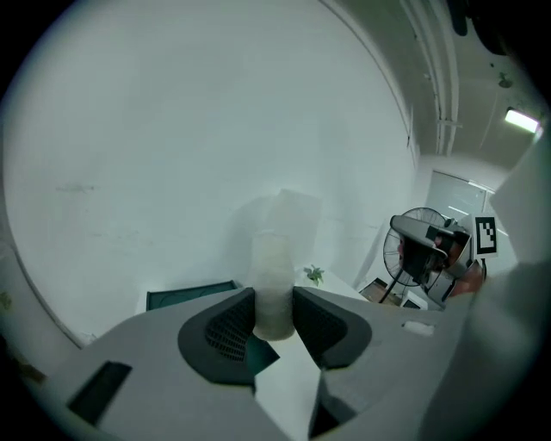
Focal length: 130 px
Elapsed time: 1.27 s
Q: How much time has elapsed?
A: The elapsed time is 1.27 s.
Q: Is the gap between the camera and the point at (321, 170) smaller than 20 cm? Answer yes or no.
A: No
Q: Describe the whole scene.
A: A gripper with black fingers holds a pale cylindrical object in front of a large white wall. A dark green container and a small green plant are near the wall. To the right there is a fan, another dark device with a black-and-white marker, and a bright ceiling light.
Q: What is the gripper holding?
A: a whitish cylindrical object
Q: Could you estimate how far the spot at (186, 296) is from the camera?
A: 25.9 cm
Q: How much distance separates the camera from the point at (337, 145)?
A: 46.0 cm
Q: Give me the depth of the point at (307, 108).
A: 34.5 cm
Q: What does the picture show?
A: A wide-angle view from a gripper with two dark fingers around a pale cylindrical object, facing a white wall.
